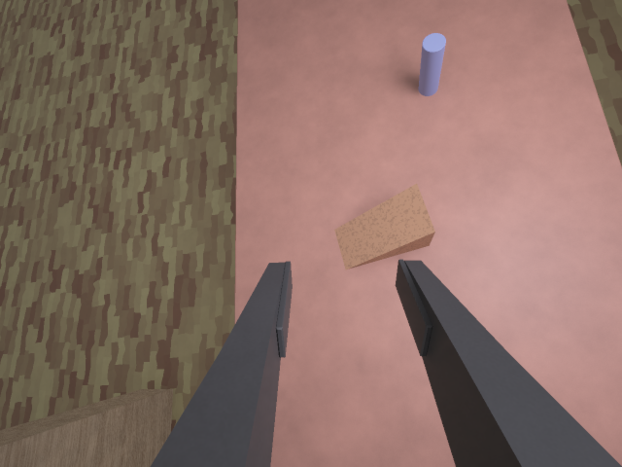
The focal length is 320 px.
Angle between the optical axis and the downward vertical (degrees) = 21
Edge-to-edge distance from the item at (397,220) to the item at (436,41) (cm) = 16.5
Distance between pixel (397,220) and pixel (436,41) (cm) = 22.2
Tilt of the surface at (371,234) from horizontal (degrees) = 33
